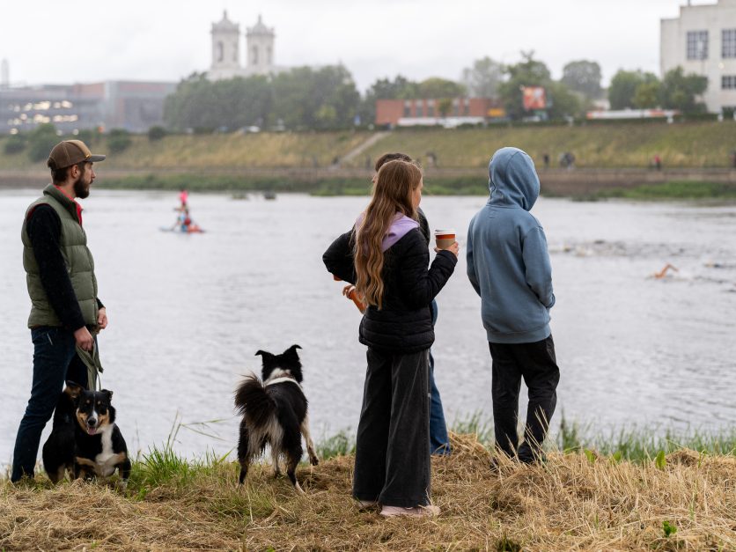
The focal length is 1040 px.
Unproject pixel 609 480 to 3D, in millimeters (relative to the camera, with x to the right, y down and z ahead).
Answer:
(1392, 1177, 5993)

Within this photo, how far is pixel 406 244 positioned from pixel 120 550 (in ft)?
7.13

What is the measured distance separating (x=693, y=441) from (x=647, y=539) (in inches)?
198

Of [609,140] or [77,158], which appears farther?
[609,140]

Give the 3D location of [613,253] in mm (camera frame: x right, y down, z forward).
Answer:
(7487, -672, 31760)

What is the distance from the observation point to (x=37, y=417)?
20.9 ft

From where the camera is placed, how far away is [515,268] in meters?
6.48

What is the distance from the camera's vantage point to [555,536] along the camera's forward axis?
5.19 m

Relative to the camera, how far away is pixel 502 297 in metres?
6.53

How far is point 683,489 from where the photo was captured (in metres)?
5.85

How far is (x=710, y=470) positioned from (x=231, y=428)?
708cm

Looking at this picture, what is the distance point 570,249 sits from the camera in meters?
32.6

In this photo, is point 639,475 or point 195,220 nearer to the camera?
point 639,475

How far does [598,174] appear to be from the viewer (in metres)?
63.5

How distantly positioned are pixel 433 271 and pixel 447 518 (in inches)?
53.6

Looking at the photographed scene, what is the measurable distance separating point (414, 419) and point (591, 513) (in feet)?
3.53

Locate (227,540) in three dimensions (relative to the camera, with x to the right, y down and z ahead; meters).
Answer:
(-0.73, 1.38, 5.42)

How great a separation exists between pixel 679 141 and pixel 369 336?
65256 millimetres

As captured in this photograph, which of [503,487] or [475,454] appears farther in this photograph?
[475,454]

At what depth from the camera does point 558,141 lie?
242ft

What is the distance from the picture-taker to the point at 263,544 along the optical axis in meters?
5.35

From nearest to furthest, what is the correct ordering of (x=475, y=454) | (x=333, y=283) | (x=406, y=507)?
(x=406, y=507)
(x=475, y=454)
(x=333, y=283)

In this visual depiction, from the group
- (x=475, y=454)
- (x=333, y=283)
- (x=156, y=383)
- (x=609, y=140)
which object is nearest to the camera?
(x=475, y=454)
